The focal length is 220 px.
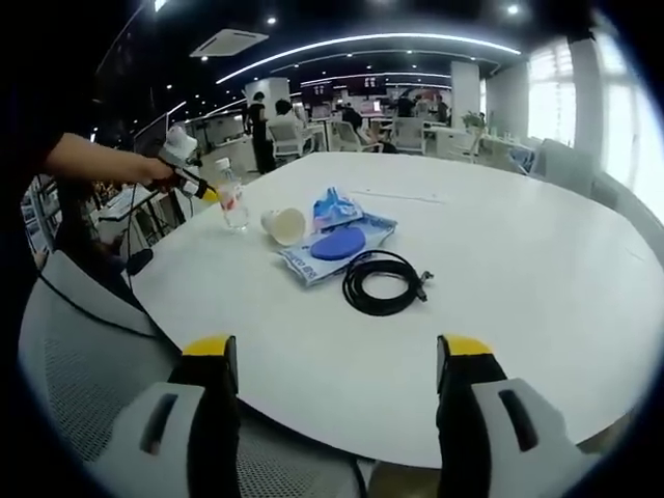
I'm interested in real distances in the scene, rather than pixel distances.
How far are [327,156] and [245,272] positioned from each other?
37.21 inches

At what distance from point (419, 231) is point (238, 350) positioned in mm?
387

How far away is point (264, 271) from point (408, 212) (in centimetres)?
35.1

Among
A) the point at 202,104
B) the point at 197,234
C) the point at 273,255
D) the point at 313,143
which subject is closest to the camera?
the point at 273,255

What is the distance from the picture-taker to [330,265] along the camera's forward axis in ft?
1.145

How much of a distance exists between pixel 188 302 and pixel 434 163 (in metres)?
1.039

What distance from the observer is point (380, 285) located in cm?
31.3

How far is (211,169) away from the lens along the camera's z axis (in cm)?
465.6

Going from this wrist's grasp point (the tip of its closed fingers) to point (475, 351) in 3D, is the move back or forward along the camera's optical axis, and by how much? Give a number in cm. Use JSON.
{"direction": "back", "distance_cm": 4.6}

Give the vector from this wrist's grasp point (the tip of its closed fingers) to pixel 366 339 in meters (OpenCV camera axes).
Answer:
(0.026, 0.058, 0.113)

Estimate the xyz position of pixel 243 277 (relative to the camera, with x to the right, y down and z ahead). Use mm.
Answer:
(-160, 57, 353)

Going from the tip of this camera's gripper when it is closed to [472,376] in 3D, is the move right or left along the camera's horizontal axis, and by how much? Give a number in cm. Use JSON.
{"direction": "right", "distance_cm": 4.5}

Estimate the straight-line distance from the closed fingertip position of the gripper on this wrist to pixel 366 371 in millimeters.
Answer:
115

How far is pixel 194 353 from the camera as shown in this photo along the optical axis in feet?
0.260

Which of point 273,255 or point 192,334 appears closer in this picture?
point 192,334

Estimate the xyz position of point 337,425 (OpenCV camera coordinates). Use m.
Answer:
(0.002, 0.173, 0.156)

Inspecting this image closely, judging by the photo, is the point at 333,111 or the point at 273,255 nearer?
the point at 273,255

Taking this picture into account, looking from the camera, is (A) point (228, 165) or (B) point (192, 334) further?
(A) point (228, 165)

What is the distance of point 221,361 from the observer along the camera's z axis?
0.254 ft

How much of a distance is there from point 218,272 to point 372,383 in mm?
328

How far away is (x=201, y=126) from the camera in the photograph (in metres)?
4.478

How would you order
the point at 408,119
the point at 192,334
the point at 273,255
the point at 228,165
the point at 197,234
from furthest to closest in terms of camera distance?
the point at 408,119
the point at 197,234
the point at 228,165
the point at 273,255
the point at 192,334

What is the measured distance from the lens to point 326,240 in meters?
0.405

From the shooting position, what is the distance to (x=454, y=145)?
2451 mm

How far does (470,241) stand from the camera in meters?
0.380

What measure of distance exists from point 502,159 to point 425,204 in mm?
2705

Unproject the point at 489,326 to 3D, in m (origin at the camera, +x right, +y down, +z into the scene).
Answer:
(0.202, 0.108, 0.221)
